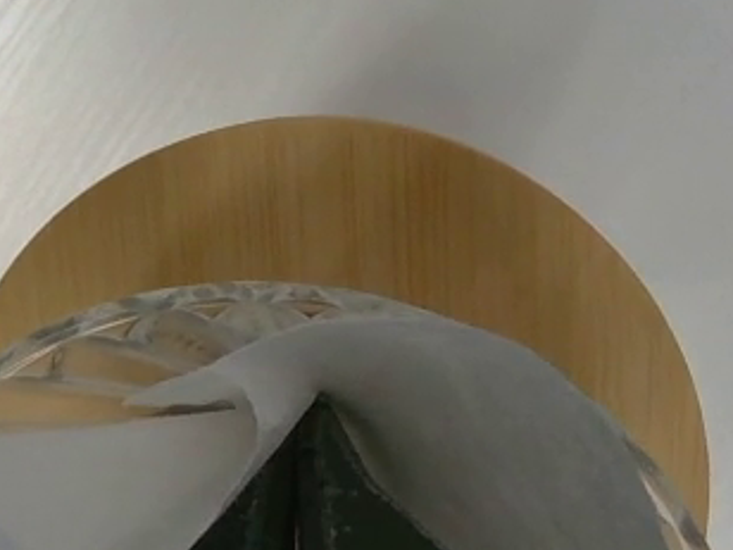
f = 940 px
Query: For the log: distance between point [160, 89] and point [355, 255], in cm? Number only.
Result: 15.8
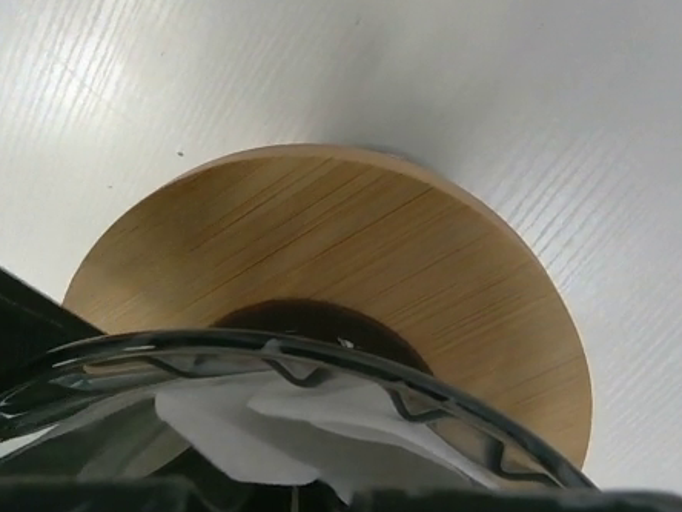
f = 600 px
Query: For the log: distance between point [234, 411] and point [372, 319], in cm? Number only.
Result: 3.8
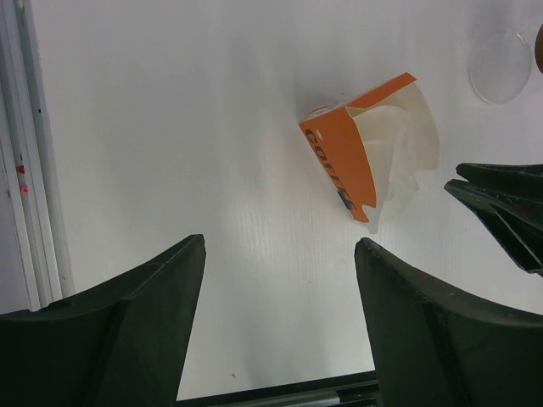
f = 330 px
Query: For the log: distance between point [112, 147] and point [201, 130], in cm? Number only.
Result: 9.0
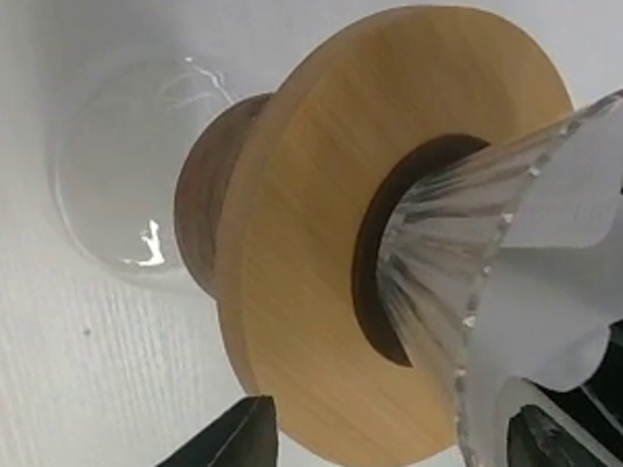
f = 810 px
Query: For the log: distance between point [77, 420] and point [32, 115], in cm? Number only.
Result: 11.6
